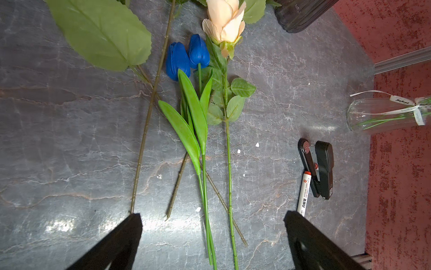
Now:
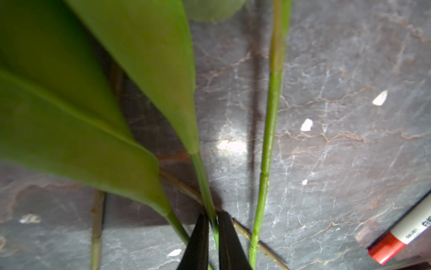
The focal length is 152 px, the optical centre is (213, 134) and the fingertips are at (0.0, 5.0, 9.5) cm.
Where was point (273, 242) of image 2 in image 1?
[239, 213]
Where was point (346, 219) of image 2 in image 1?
[268, 203]
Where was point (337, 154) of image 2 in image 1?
[251, 163]
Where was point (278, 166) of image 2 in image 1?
[233, 166]
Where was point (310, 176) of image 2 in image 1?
[245, 172]
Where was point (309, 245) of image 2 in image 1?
[257, 221]
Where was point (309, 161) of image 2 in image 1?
[243, 165]
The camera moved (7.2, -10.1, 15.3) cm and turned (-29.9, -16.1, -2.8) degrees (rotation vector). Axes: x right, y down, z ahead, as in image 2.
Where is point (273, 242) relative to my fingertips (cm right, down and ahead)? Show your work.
In image 1: (239, 213)
Lens distortion: small
Corrected for the turn = (239, 213) rotated by (29.9, 16.1, 2.8) degrees = (279, 132)
Disparity in y = 132 − 242 = -110 px
Pixels from centre = 132 − 134 = -2 px
Depth = (focal length × move down − pixels from centre × move ahead) ÷ disparity = (152 × (-10.1) − (-2) × 15.3) ÷ (-110) = (-1535.2 − (-30.6)) ÷ (-110) = -1504.6 ÷ (-110) = 13.7 cm
Right of the camera ≈ 5.4 cm
Down from the camera ≈ 9.2 cm
Offset = (right, down, depth) − fingertips = (5.4, 9.2, 13.7) − (0.0, 5.0, 9.5) = (5.4, 4.2, 4.2) cm
Between the fingers? no
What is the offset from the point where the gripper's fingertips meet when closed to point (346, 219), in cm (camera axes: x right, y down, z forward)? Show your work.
In image 1: (268, 203)
Lens distortion: small
Corrected for the turn = (268, 203) rotated by (29.9, 16.1, 2.8) degrees = (313, 126)
Disparity in y = 126 − 219 = -93 px
Pixels from centre = 126 − 134 = -8 px
Depth = (focal length × move down − pixels from centre × move ahead) ÷ disparity = (152 × (-10.1) − (-8) × 15.3) ÷ (-93) = (-1535.2 − (-122.4)) ÷ (-93) = -1412.8 ÷ (-93) = 15.2 cm
Right of the camera ≈ 13.3 cm
Down from the camera ≈ 8.0 cm
Offset = (right, down, depth) − fingertips = (13.3, 8.0, 15.2) − (0.0, 5.0, 9.5) = (13.3, 3.0, 5.7) cm
Between the fingers? no
